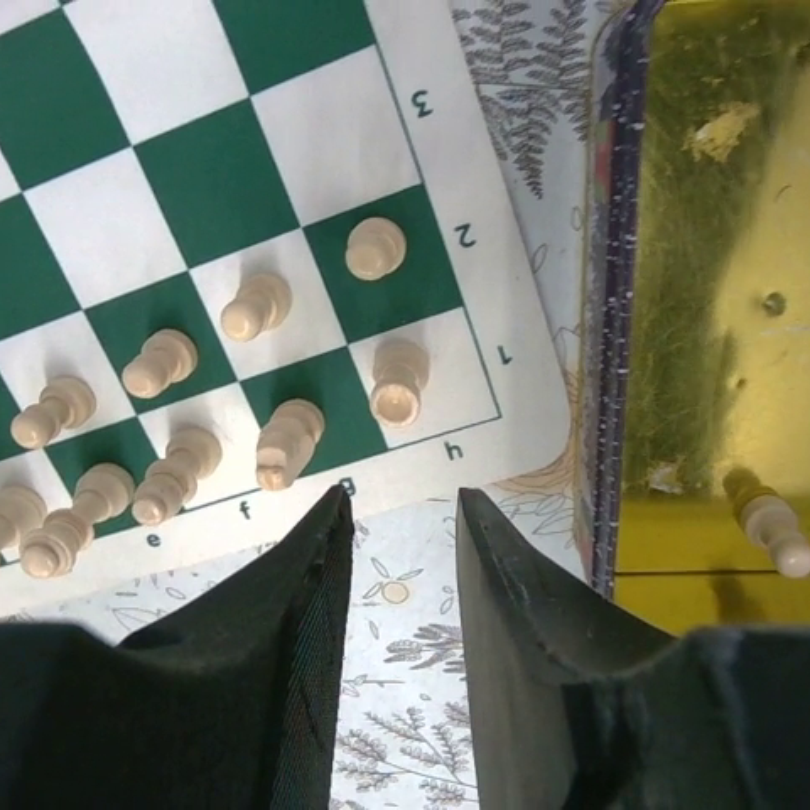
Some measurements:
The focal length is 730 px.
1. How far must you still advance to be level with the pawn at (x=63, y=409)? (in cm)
6 centimeters.
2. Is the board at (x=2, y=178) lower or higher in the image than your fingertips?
Higher.
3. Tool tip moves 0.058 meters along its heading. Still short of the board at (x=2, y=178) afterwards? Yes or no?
Yes.
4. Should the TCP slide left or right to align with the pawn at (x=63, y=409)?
Left.
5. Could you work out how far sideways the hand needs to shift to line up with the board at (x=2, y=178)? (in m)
Left: 0.12 meters.
